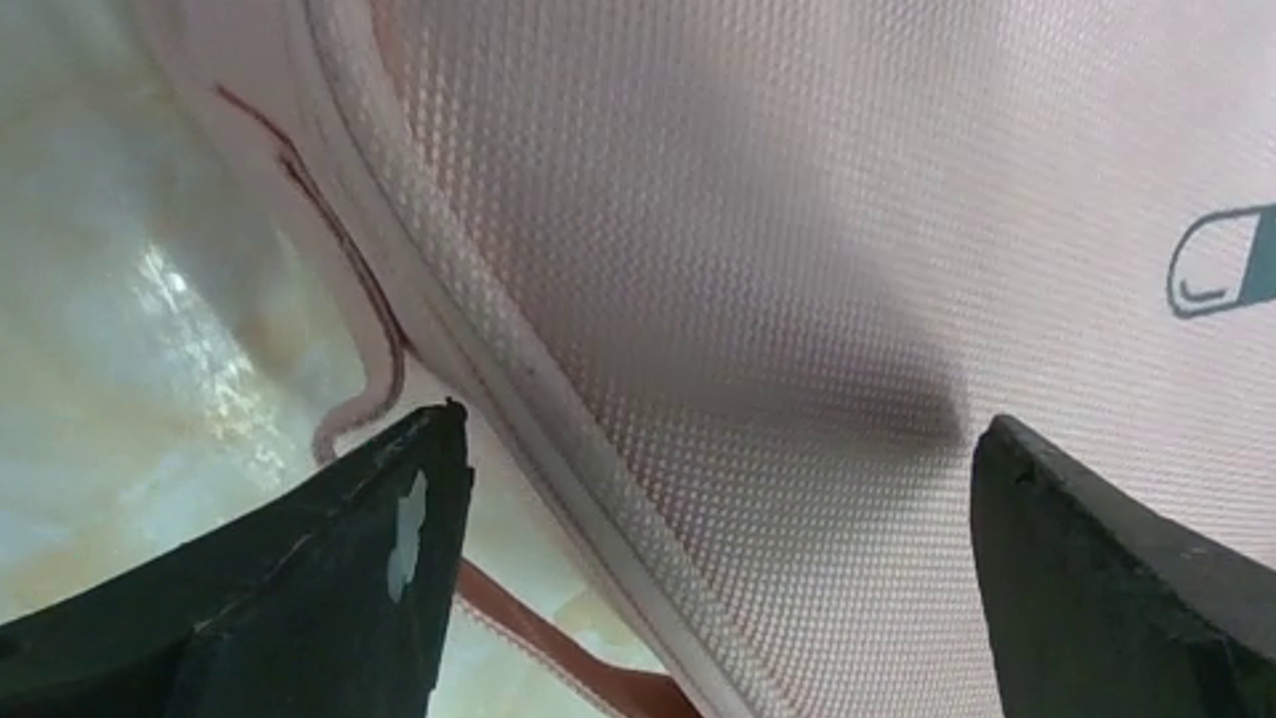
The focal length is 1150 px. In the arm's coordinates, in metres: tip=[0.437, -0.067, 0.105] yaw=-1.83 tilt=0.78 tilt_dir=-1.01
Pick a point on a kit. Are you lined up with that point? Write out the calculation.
Kit: pixel (841, 59)
Going straight down, the gripper lands at: (710, 446)
Offset right in the picture ≈ 0.009 m
Offset up in the picture ≈ 0.050 m
Picture right, in the arm's axes = (cos(yaw), sin(yaw)) = (cos(-1.83), sin(-1.83)) = (-0.256, -0.967)
Picture up, in the arm's axes = (-sin(yaw), cos(yaw)) = (0.967, -0.256)
Move = offset right · picture right + offset up · picture up = 0.009 · (-0.256, -0.967) + 0.050 · (0.967, -0.256) = (0.046, -0.022) m
New position = tip + move = (0.437, -0.067) + (0.046, -0.022) = (0.483, -0.089) m
Length of the move = √(0.046² + (-0.022)²) = 0.051 m
Lined up (within 0.02 m)? 0.051 ≥ 0.02, so no
